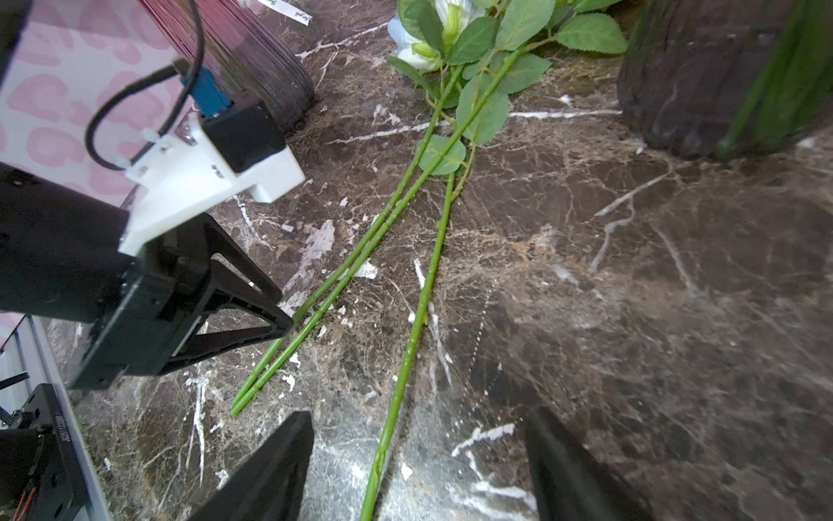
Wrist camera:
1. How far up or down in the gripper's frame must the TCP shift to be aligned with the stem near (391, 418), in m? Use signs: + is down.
0.067
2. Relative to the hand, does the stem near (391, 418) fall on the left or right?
left
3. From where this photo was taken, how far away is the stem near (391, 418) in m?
0.172
